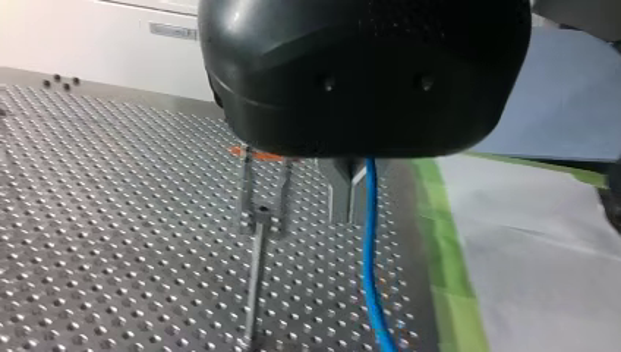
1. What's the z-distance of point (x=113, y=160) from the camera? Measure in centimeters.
Somewhere near 52.9 centimeters.
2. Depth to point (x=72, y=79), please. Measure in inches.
Around 28.0 inches.
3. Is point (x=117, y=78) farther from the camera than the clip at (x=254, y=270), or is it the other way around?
Point (x=117, y=78), by depth.
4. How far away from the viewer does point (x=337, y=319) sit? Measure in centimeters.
Depth: 37.5 centimeters.
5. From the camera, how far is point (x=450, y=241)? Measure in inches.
I'd say 19.7 inches.
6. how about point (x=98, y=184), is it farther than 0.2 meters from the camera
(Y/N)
Y
